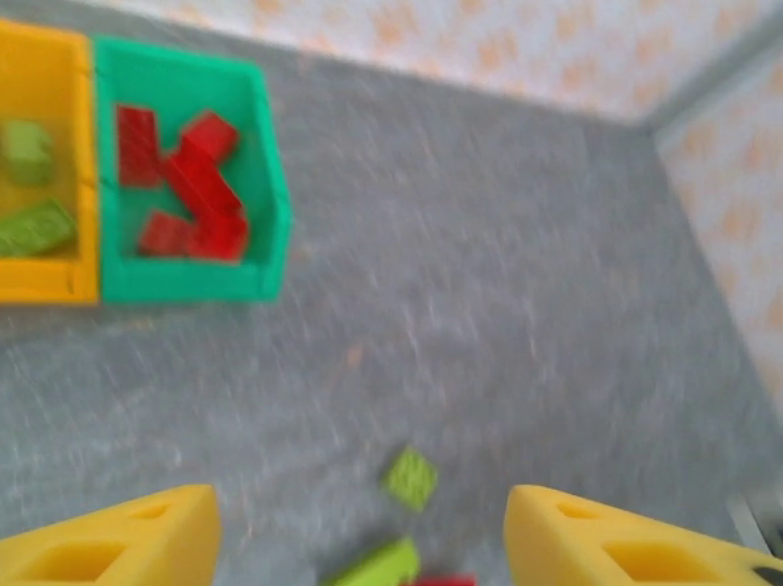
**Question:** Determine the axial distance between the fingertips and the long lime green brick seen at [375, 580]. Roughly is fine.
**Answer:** 16 cm from the fingertips.

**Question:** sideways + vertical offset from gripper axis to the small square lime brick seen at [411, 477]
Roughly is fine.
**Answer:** To line the gripper up with the small square lime brick seen at [411, 477] in its own frame, it should move 4 cm to the right and 20 cm down.

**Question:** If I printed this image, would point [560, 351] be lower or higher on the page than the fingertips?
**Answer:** In the image, point [560, 351] appears higher than the fingertips.

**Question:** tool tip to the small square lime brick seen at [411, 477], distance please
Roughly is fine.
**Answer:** The fingertips are 31 cm from the small square lime brick seen at [411, 477].

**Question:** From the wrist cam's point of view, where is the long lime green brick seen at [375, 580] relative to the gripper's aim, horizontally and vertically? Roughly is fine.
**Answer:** 1 cm to the right and 23 cm down, then it's aligned.

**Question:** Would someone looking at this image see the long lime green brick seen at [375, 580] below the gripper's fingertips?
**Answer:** Yes.

